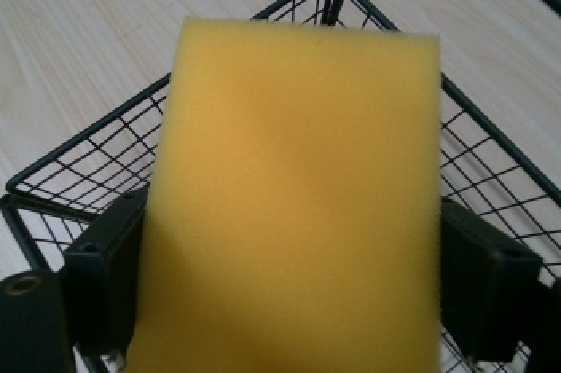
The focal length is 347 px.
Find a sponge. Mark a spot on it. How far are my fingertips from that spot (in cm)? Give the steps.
Where the fingertips would meet: at (273, 208), depth ≈ 11.2 cm
Sponge: at (292, 206), depth ≈ 8.0 cm
Ahead = object depth − fingertip depth = 8.0 − 11.2 = -3.2 cm
Right of the fingertips ≈ 0.2 cm
Down from the fingertips ≈ -0.3 cm
Total distance = √(ahead² + right² + down²) = √((-3.2)² + 0.2² + (-0.3)²) = 3.2 cm
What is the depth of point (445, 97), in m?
0.204
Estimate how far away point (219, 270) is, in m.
0.079
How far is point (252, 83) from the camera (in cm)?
8.5
